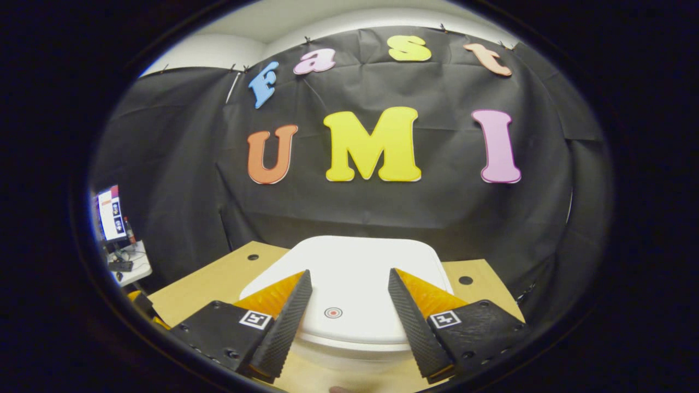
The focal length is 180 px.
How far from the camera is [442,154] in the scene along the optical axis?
0.511 m

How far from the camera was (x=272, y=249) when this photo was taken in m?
0.779

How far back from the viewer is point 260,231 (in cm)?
83.3

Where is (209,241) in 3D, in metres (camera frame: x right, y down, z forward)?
(-0.912, 0.281, 0.803)

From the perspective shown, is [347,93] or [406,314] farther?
[347,93]

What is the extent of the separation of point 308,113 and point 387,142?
1.240ft

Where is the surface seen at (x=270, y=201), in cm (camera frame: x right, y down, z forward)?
(-39.4, -0.5, 76.9)

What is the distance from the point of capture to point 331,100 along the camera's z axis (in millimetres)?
602

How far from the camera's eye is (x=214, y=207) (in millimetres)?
831

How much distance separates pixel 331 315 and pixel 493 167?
0.632m

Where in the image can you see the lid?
(355, 251)

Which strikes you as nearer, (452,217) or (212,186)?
(452,217)

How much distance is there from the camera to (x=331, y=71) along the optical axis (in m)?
0.571

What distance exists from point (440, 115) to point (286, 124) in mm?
649

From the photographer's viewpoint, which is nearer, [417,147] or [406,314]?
[406,314]

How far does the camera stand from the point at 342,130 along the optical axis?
61.3cm

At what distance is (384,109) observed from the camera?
0.546 meters

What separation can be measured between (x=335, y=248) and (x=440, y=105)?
0.628 meters
